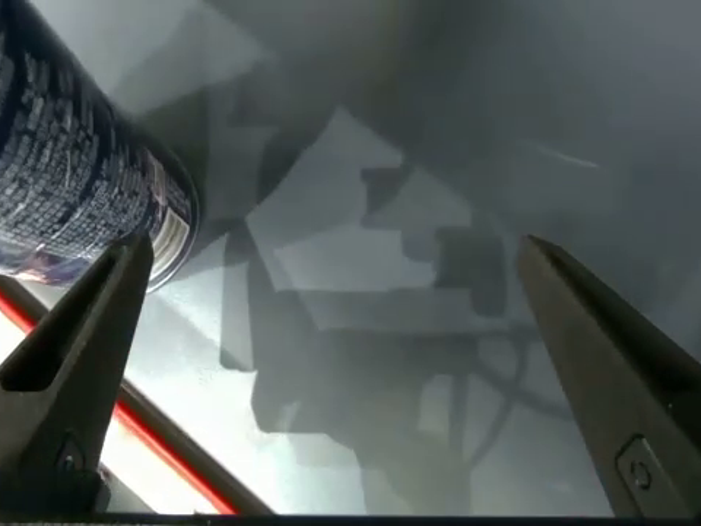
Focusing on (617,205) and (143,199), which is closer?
(143,199)

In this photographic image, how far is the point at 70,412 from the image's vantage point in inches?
2.91

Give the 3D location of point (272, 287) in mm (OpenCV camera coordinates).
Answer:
(-33, 10, 197)

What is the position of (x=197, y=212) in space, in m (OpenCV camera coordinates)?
(-0.064, -0.021, 0.194)

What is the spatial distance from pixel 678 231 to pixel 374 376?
0.475 feet

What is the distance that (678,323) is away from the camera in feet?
0.69

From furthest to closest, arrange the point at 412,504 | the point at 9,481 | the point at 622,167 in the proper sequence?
1. the point at 622,167
2. the point at 412,504
3. the point at 9,481

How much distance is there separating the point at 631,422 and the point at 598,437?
0.47 inches

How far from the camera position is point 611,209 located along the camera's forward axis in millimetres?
217

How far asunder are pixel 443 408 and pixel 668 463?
0.404ft

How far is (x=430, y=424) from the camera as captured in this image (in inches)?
7.65

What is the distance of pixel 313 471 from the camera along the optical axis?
7.37 inches

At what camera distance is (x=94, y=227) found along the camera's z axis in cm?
11.3

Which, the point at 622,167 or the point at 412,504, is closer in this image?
the point at 412,504

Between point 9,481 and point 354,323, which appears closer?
point 9,481

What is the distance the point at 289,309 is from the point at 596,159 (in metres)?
0.15

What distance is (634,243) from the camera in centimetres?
21.5

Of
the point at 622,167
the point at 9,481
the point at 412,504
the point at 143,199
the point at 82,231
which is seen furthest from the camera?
the point at 622,167

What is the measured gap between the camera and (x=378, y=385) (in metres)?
0.20

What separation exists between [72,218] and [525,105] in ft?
0.64

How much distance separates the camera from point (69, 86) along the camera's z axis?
90 mm

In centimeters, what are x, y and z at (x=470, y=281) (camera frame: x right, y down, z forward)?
(4.9, 0.8, 20.6)

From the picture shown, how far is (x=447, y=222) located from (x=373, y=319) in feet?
0.17
